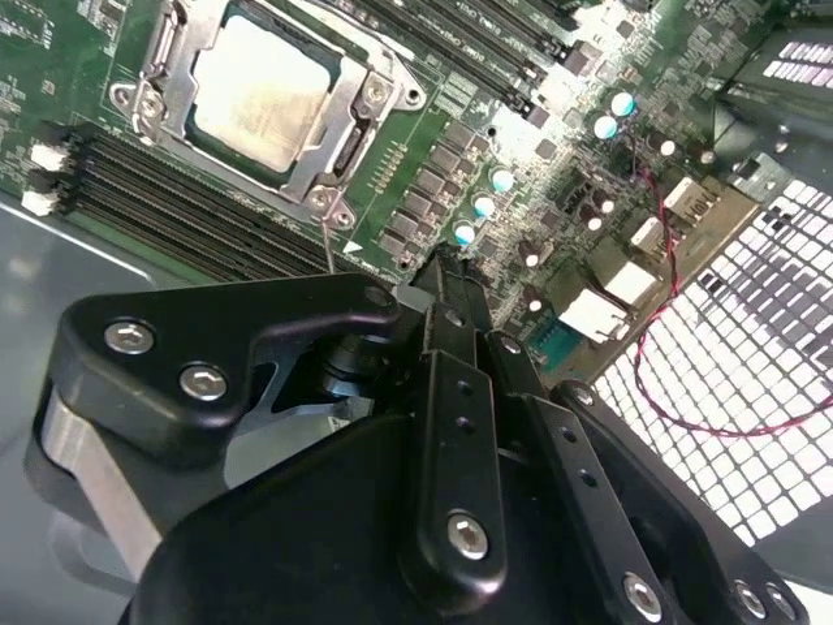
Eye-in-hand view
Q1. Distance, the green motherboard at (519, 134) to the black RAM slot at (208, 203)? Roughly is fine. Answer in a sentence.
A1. The estimated distance from the black RAM slot at (208, 203) to the green motherboard at (519, 134) is 128 mm.

